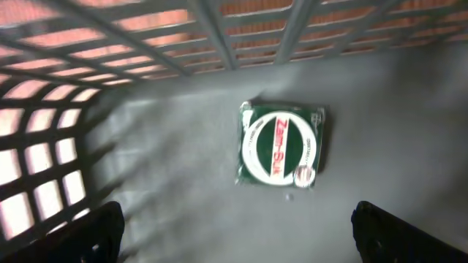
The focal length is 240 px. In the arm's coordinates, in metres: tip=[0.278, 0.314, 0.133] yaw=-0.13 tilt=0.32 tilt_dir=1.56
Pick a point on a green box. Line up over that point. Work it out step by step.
Green box: at (280, 128)
Where the gripper would land: (238, 160)
Error right in the picture ~ 0.031 m
Error up in the picture ~ 0.025 m
Picture right, in the arm's axes = (cos(yaw), sin(yaw)) = (cos(-0.13), sin(-0.13)) = (0.992, -0.130)
Picture up, in the arm's axes = (-sin(yaw), cos(yaw)) = (0.130, 0.992)
Move = error right * picture right + error up * picture up = 0.031 * (0.992, -0.130) + 0.025 * (0.130, 0.992) = (0.034, 0.021) m
New position = tip + move = (0.278, 0.314) + (0.034, 0.021) = (0.312, 0.335) m
Length of the move = sqrt(0.034**2 + 0.021**2) = 0.040 m
Lined up to begin with (within 0.02 m)? 0.040 >= 0.02, so no
